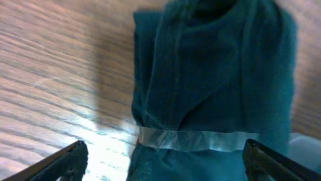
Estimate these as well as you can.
Operator: For this frame, decide whether the end effector is aligned with the garment at 216,75 to within 30 mm. Return a boolean.
Robot: False
Operator: How far does the garment at 216,75 lie from the point of view of this shot?
Robot: 116 mm, roughly.
